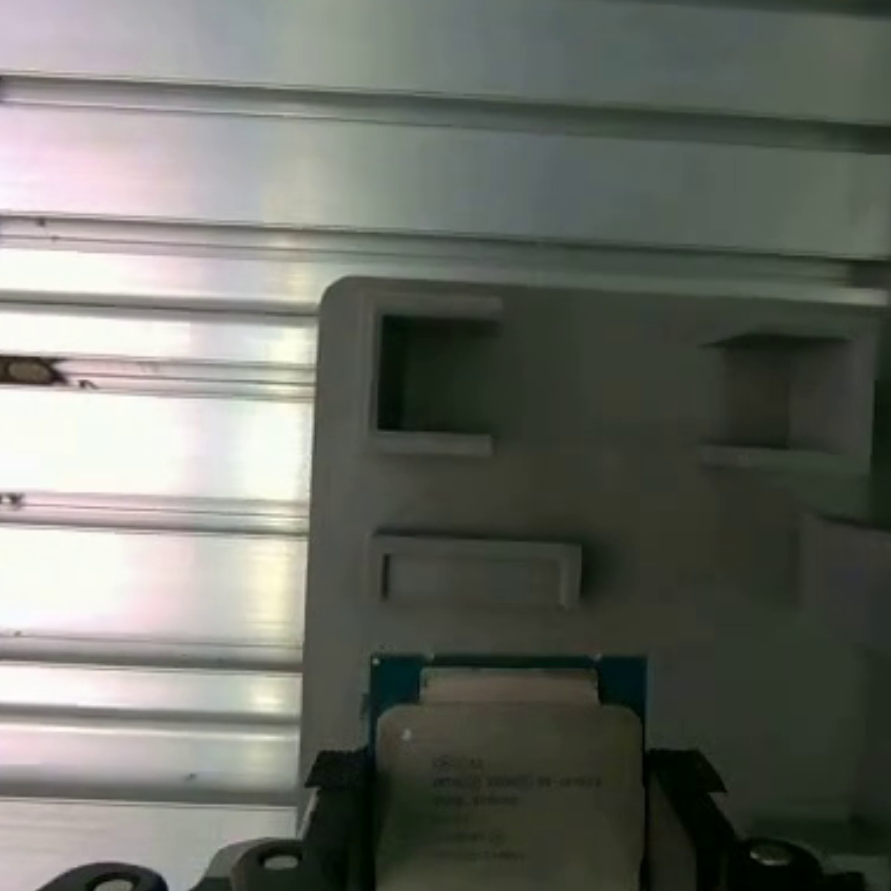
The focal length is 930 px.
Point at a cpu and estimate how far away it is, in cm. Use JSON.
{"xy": [507, 831], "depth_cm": 14.0}
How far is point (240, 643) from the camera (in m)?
0.267
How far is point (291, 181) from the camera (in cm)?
26.4
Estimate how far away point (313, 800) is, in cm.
13.2
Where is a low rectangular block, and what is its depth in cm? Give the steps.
Pixel: (477, 568)
Edges: (377, 567), (581, 576)
Size in pixels = sqrt((581 - 377)^2 + (576 - 567)^2) = 204 px
Real size ≈ 5.5 cm
Distance from the camera = focal length * real size / size in pixels = 930 * 5.5 / 204 = 25.1 cm
